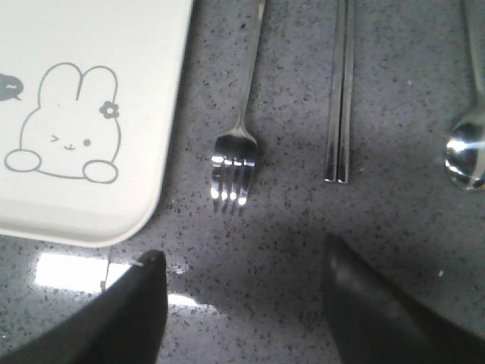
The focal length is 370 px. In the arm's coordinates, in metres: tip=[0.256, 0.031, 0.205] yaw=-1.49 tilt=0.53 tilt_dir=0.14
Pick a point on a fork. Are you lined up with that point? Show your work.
Fork: pixel (233, 159)
Where the gripper would land: (254, 258)
Error right in the picture ~ -0.010 m
Error up in the picture ~ 0.057 m
Picture right, in the arm's axes = (cos(yaw), sin(yaw)) = (cos(-1.49), sin(-1.49)) = (0.081, -0.997)
Picture up, in the arm's axes = (-sin(yaw), cos(yaw)) = (0.997, 0.081)
Move = error right * picture right + error up * picture up = -0.010 * (0.081, -0.997) + 0.057 * (0.997, 0.081) = (0.056, 0.015) m
New position = tip + move = (0.256, 0.031) + (0.056, 0.015) = (0.312, 0.046) m
Distance to move = sqrt(0.056**2 + 0.015**2) = 0.058 m
Lined up (within 0.02 m)? 0.058 >= 0.02, so no
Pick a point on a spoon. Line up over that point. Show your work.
Spoon: pixel (465, 145)
Where the gripper would land: (254, 258)
Error right in the picture ~ 0.124 m
Error up in the picture ~ 0.062 m
Picture right, in the arm's axes = (cos(yaw), sin(yaw)) = (cos(-1.49), sin(-1.49)) = (0.081, -0.997)
Picture up, in the arm's axes = (-sin(yaw), cos(yaw)) = (0.997, 0.081)
Move = error right * picture right + error up * picture up = 0.124 * (0.081, -0.997) + 0.062 * (0.997, 0.081) = (0.072, -0.119) m
New position = tip + move = (0.256, 0.031) + (0.072, -0.119) = (0.328, -0.088) m
Distance to move = sqrt(0.072**2 + (-0.119)**2) = 0.139 m
Already lined up (within 0.02 m)? 0.139 >= 0.02, so no
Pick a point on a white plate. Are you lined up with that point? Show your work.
White plate: pixel (95, 64)
Where the gripper would land: (254, 258)
Error right in the picture ~ -0.095 m
Error up in the picture ~ 0.119 m
Picture right, in the arm's axes = (cos(yaw), sin(yaw)) = (cos(-1.49), sin(-1.49)) = (0.081, -0.997)
Picture up, in the arm's axes = (-sin(yaw), cos(yaw)) = (0.997, 0.081)
Move = error right * picture right + error up * picture up = -0.095 * (0.081, -0.997) + 0.119 * (0.997, 0.081) = (0.111, 0.104) m
New position = tip + move = (0.256, 0.031) + (0.111, 0.104) = (0.367, 0.135) m
Distance to move = sqrt(0.111**2 + 0.104**2) = 0.152 m
Lined up (within 0.02 m)? 0.152 >= 0.02, so no
